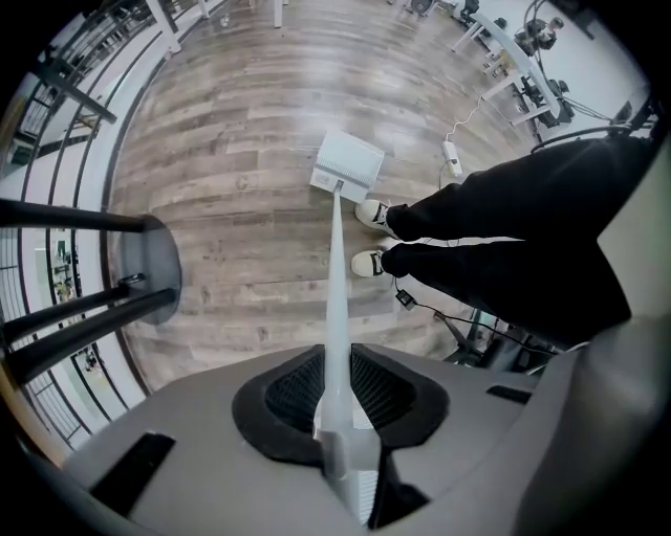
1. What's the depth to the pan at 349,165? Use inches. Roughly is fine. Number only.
21
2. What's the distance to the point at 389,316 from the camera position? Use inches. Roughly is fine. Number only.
31
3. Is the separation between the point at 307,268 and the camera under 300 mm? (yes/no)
No.
